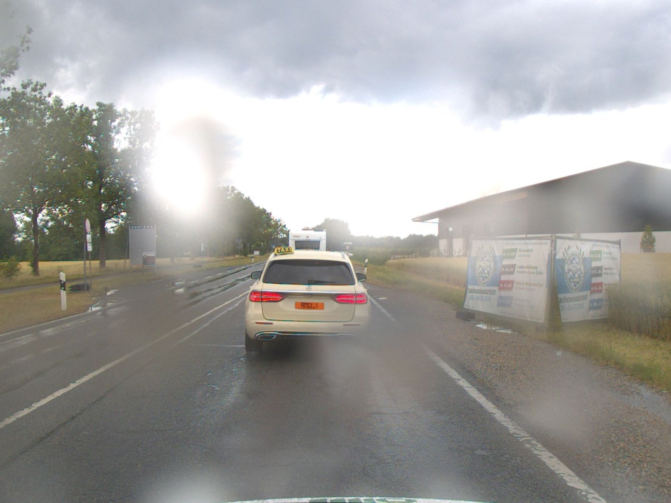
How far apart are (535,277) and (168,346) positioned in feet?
25.9

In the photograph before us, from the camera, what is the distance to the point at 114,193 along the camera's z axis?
52.0 m

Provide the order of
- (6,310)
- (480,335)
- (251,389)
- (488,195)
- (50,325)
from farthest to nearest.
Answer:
(488,195), (6,310), (50,325), (480,335), (251,389)

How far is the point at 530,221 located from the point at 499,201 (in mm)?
4126

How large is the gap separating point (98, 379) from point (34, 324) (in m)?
8.14

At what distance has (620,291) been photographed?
15.2 metres

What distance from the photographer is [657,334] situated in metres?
13.5

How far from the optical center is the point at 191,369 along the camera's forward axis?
8.59m

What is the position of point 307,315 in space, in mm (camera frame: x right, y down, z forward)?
(-367, 801, 8919)

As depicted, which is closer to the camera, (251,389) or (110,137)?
(251,389)

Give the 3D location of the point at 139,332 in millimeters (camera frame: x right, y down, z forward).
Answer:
(-3689, 1446, 12679)

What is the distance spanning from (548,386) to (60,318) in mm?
12490

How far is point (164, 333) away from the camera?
1218cm

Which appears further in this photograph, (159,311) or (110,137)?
(110,137)

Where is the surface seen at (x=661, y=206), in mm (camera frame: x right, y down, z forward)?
(36853, -4883, 76964)

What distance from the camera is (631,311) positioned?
581 inches

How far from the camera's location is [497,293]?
1584 centimetres

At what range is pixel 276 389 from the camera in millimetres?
7413

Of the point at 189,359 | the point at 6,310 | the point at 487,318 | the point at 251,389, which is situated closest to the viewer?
the point at 251,389

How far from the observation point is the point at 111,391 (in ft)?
23.4

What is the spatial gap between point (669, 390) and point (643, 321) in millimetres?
6894

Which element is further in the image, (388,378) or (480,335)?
(480,335)

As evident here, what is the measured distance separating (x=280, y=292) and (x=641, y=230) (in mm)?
76650
